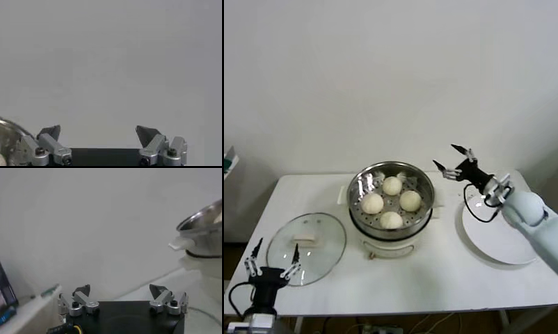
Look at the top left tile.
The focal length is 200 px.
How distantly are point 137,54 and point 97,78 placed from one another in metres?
0.12

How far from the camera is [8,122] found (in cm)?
37.4

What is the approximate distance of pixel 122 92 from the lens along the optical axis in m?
0.46

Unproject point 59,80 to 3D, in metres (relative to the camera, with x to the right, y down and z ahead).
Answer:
(-0.150, -0.006, 0.560)

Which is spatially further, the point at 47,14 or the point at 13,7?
the point at 13,7

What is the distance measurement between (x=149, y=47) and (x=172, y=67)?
6.5 centimetres

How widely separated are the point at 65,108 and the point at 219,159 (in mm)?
360

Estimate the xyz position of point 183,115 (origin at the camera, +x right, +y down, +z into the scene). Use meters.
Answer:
(0.137, 0.063, 0.397)

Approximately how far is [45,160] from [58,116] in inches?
16.65

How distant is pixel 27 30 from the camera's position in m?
0.65

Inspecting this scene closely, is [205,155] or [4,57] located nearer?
[205,155]

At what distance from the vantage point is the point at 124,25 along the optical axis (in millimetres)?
476

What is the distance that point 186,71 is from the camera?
403mm

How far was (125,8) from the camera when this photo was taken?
0.48 m

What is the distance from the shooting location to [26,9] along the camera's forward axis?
667 mm

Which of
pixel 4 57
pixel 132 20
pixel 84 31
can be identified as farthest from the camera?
pixel 4 57

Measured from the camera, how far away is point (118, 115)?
463 millimetres

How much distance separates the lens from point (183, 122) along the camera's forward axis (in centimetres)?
39.6

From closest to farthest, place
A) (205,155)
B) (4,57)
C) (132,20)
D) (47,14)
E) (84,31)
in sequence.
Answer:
(205,155) → (132,20) → (84,31) → (47,14) → (4,57)

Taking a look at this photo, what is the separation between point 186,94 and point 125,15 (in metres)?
0.23

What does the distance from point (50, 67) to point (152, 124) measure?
33.6cm

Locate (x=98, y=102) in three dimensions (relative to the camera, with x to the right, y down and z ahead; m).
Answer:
(-0.032, 0.047, 0.492)

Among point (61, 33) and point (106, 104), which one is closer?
point (106, 104)
